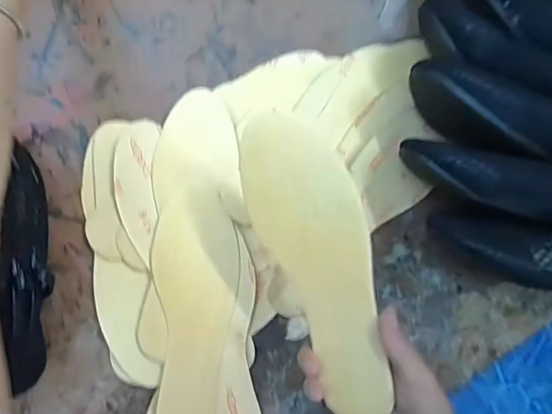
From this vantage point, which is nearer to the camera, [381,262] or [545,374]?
[381,262]

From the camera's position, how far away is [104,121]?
0.392 metres

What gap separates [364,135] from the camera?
15.83 inches

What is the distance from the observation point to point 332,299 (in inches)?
13.08

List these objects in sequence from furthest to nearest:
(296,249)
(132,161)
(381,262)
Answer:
(381,262) → (132,161) → (296,249)

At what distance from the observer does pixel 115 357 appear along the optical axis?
403 millimetres

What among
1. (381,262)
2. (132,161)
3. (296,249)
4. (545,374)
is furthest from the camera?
(545,374)

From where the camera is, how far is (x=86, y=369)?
0.413 m

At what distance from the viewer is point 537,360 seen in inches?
45.51

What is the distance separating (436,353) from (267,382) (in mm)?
153

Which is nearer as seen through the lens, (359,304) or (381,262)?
(359,304)

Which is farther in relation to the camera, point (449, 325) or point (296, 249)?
point (449, 325)

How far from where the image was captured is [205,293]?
0.395 metres

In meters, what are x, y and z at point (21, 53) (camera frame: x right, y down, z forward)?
(-0.240, -0.145, 0.379)

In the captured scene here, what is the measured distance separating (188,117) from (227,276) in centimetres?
14.5

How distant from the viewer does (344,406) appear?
36.2 centimetres

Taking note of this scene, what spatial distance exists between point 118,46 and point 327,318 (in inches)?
11.80

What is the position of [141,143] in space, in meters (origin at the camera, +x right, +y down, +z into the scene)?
(-0.121, -0.056, 0.382)

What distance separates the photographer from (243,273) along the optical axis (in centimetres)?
40.0

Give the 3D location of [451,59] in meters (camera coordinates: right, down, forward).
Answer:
(0.130, -0.112, 0.353)

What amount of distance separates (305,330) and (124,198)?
0.618ft

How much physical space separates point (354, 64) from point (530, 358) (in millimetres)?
1017
